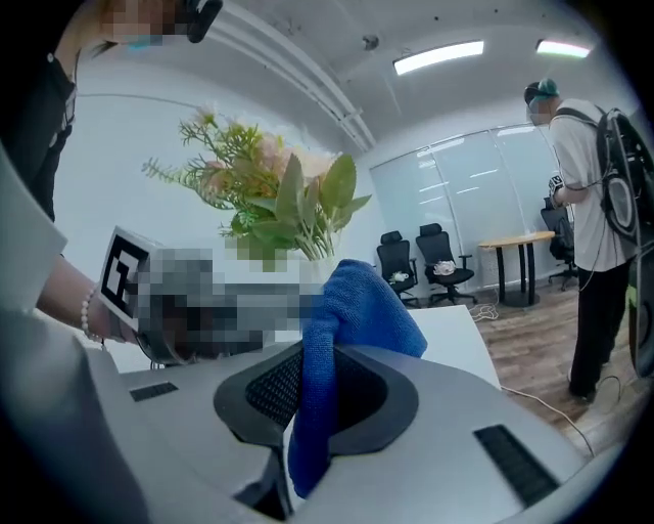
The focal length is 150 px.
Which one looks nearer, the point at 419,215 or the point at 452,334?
the point at 452,334

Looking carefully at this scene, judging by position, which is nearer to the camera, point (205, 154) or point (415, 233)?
point (205, 154)

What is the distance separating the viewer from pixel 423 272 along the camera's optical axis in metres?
2.18

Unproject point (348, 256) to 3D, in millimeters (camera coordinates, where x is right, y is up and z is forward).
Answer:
(272, 65, 1767)

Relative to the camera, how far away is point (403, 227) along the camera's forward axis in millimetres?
2289

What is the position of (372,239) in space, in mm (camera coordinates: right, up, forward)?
(787, 368, 2507)

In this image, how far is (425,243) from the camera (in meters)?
1.99

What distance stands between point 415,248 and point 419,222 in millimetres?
406

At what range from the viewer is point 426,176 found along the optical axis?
195.6 cm

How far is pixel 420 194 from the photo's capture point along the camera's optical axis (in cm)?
206.7

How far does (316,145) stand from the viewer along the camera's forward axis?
1.67 m

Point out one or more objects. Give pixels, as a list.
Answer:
- blue cloth (352, 306)

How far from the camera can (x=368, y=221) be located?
98.74 inches

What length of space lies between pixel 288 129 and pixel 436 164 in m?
2.15

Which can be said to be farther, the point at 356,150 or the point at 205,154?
the point at 356,150

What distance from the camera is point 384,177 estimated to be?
2.30 meters

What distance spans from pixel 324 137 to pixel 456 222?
2317 mm

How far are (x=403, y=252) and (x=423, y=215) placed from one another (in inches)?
26.71
